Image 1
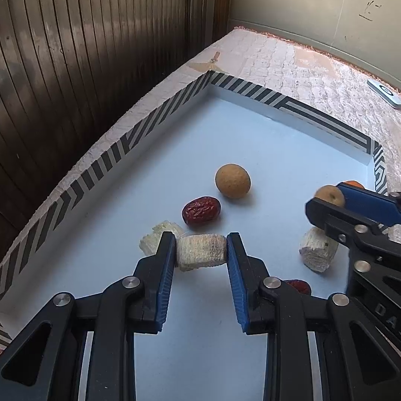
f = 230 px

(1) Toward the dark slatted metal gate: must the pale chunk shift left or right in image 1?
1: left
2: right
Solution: 1
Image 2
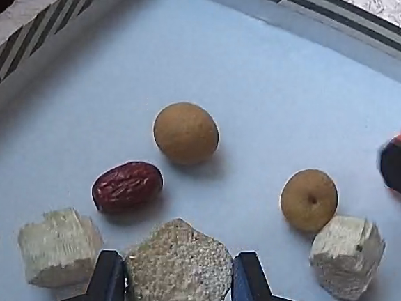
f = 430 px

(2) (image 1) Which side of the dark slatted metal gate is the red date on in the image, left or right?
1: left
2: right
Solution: 2
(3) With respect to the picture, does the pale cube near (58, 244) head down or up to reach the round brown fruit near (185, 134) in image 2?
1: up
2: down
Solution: 1
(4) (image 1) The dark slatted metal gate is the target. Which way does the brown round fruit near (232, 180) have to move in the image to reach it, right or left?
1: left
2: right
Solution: 1
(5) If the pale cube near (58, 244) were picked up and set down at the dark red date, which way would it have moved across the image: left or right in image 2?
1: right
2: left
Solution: 1
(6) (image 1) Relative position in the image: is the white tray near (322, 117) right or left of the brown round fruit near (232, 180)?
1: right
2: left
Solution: 1
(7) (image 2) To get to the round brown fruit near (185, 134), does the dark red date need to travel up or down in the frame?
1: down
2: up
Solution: 2
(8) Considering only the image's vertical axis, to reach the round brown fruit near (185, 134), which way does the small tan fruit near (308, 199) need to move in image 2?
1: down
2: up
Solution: 2
